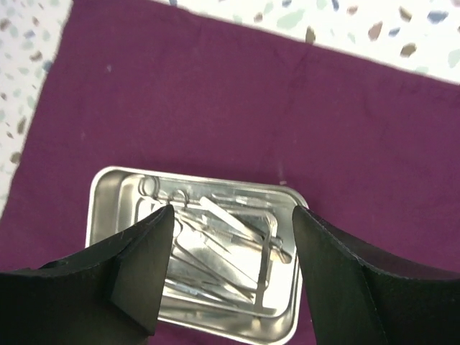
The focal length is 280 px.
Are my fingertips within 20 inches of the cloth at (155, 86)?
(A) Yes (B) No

(A) Yes

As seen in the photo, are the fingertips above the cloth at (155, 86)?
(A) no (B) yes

(A) no

